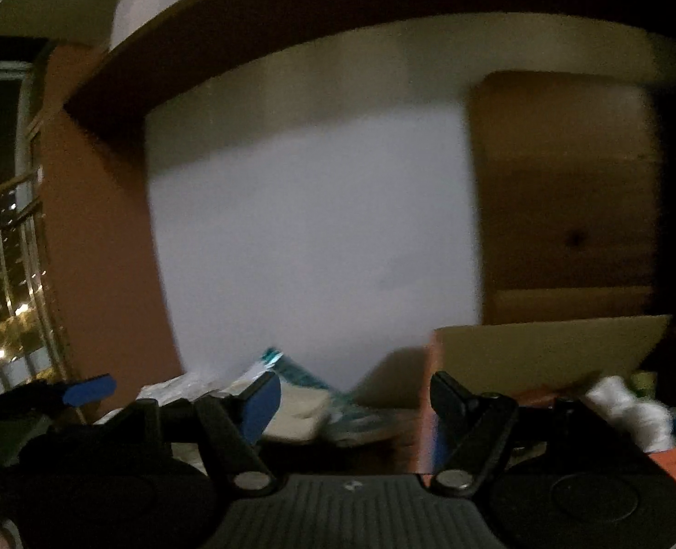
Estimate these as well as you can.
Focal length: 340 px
[request] Tell me if the surface at (386, 431) is nearer to the camera than 15 cm. (yes/no)
[reply] No.
[request] How much greater is the camera distance to the surface at (182, 309) than to the surface at (84, 331)?
[reply] 12.6 cm.
[request] Pick the nearer of the surface at (384, 313) and the surface at (574, 163).
[reply] The surface at (574, 163).
[request] Now find how far the surface at (574, 163) is from the surface at (384, 313).
[reply] 25.8 cm.
[request] Let me know the depth of the surface at (102, 511).
[reply] 3.7 cm.
[request] Could you estimate how far the surface at (357, 15) is from the camera?
[reply] 28.6 cm.
[request] Please give distance of the surface at (84, 331) from the surface at (386, 431).
[reply] 39.8 cm.
